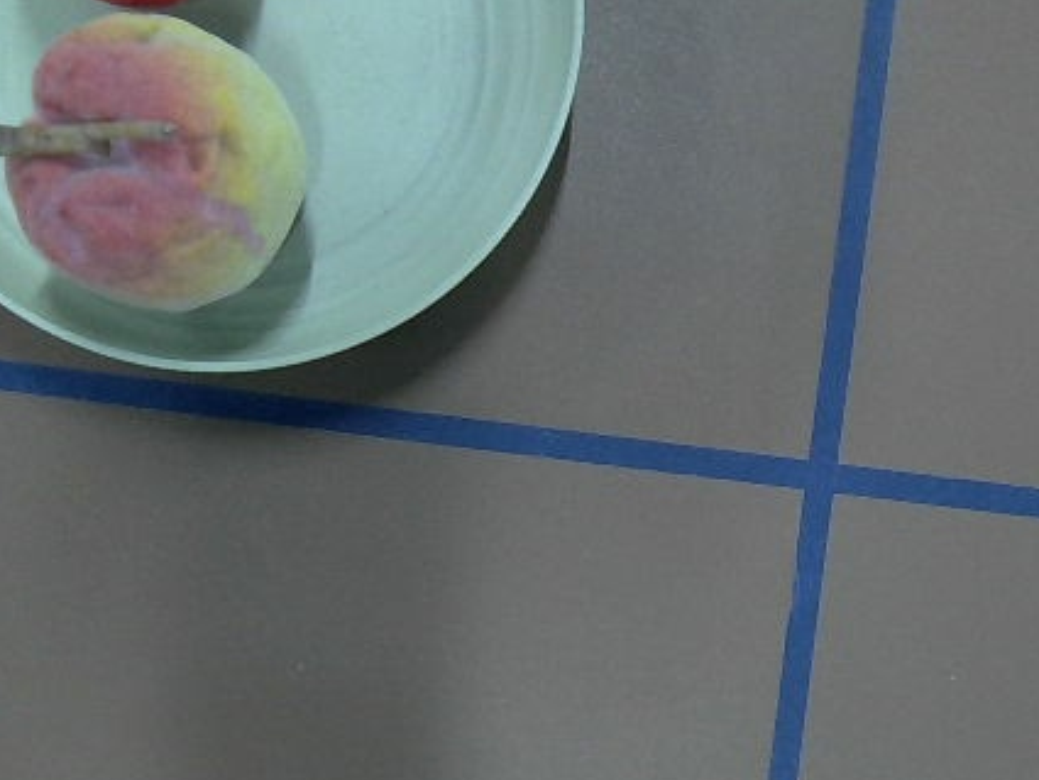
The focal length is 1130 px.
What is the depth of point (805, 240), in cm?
38.9
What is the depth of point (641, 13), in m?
0.385
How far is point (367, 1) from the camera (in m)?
0.372
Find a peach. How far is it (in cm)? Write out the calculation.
Pixel: (165, 223)
Edge pixels: (115, 296), (204, 29)
Size in the image = sqrt((204 - 115)^2 + (296 - 29)^2) = 281 px
Real size: about 7.7 cm
Depth = focal length * real size / size in the image = 1130 * 7.7 / 281 = 31.0 cm
